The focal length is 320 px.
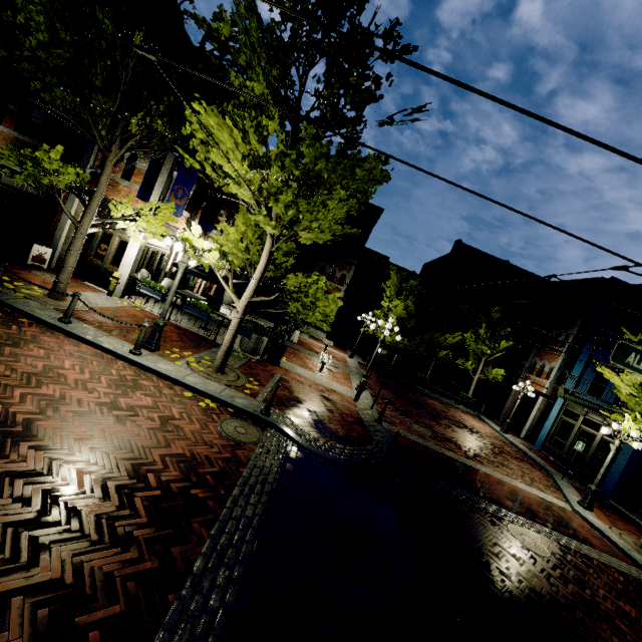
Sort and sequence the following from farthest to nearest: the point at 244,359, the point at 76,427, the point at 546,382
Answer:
the point at 546,382
the point at 244,359
the point at 76,427

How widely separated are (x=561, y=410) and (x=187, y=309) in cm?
2210

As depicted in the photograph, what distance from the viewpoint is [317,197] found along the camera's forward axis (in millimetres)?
7203

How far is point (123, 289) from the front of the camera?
41.7 ft

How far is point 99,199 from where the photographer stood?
9.63m

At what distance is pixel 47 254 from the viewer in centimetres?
1233

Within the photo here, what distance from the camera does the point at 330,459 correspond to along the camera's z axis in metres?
7.46

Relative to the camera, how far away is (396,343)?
2359cm

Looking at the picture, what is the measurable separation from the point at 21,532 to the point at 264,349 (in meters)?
9.39

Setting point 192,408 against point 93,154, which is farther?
point 93,154

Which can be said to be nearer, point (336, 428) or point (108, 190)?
point (336, 428)

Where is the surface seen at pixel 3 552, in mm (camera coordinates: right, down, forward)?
(-3010, 2192, 3043)

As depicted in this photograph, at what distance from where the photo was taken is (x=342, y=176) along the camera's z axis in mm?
7555

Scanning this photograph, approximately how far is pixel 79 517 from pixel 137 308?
995 cm

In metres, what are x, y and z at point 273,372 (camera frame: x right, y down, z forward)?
(-1.77, 1.92, 11.93)

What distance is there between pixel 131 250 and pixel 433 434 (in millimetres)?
14366

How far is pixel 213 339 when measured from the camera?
12.7 m

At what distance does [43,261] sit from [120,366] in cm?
823

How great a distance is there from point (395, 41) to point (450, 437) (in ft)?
46.1

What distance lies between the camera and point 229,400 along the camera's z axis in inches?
312

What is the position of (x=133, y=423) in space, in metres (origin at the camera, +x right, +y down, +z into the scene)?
(-3.34, 1.84, 5.73)

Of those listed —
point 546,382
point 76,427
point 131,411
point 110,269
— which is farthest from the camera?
point 546,382

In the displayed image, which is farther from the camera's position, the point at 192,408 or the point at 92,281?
the point at 92,281
